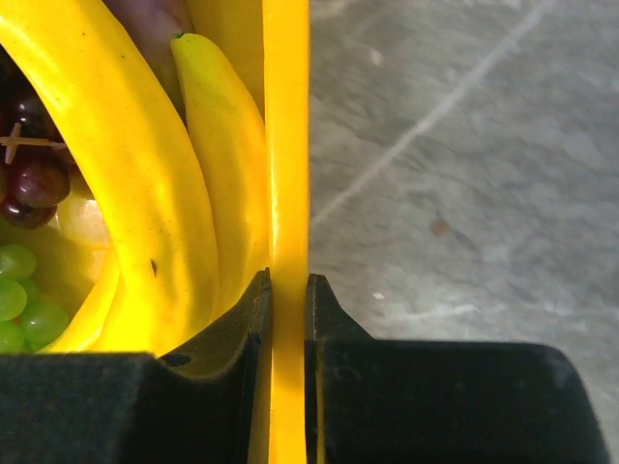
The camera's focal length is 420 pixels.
Question: Who's farther from the camera here, the point at column 565, row 181 or the point at column 221, row 172?
Answer: The point at column 565, row 181.

Question: What's the z-distance of the point at column 335, row 140 from the camera (cm)?
Answer: 18.1 cm.

Question: In terms of distance from the camera, by what margin does the point at column 276, row 340 exceed the point at column 125, row 375 (cm)?
Answer: 10.1 cm.

Question: I need to know if the point at column 191, row 44 is closer than 20 cm to the camera.
Answer: Yes.

Question: How far is the point at column 545, row 321 from me, looking through this camera (cm)?
Answer: 20.4 cm.

Question: Distance between the point at column 276, row 340 and the point at column 335, row 140 please
Report lengths in cm.
Answer: 9.0 cm.

